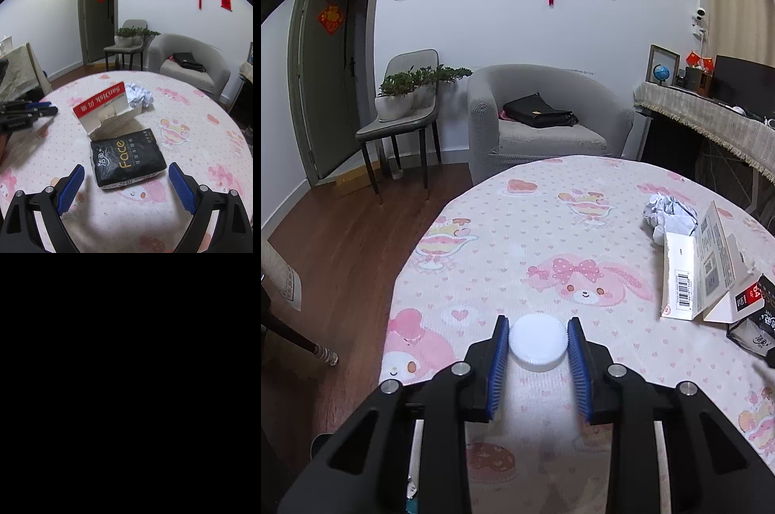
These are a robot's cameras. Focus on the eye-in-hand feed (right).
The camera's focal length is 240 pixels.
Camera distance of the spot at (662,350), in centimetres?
around 11.8 centimetres
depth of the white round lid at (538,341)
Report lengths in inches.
around 4.7 inches
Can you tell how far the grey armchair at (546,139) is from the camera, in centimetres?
around 90.2 centimetres
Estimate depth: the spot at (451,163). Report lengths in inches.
around 61.1 inches
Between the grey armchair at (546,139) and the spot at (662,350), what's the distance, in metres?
around 0.949 metres
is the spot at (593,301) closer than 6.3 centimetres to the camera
no
